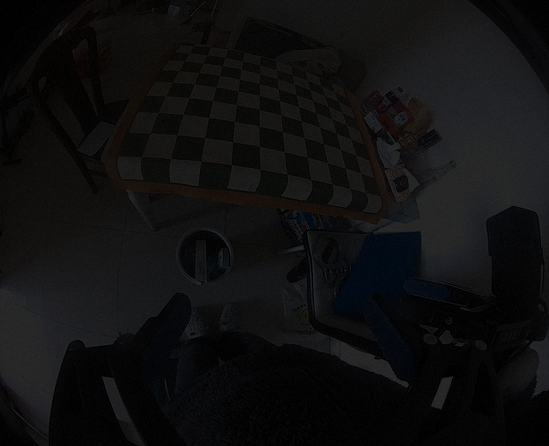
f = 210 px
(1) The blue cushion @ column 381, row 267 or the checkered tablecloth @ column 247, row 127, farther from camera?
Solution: The blue cushion
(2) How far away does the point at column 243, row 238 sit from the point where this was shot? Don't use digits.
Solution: One hundred twenty-three centimetres
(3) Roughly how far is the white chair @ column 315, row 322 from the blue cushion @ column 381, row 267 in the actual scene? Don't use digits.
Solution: Thirty-seven centimetres
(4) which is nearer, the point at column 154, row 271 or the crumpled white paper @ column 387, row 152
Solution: The crumpled white paper @ column 387, row 152
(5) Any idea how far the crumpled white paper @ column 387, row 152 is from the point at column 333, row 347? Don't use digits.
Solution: One hundred twenty-three centimetres
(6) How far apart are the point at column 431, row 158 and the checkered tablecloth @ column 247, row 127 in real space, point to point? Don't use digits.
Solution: Eighty-four centimetres
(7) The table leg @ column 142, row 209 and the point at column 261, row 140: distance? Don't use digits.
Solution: Fifty-four centimetres
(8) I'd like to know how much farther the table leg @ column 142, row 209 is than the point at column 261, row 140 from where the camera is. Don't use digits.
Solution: Fifteen centimetres
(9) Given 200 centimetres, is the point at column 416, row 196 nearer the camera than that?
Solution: Yep
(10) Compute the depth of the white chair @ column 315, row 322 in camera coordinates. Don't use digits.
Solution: Eighty centimetres
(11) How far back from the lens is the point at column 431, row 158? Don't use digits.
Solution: Seventy-three centimetres
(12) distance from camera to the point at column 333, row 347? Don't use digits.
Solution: One hundred twenty-four centimetres
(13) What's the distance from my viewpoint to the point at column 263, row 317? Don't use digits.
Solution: One hundred fifteen centimetres
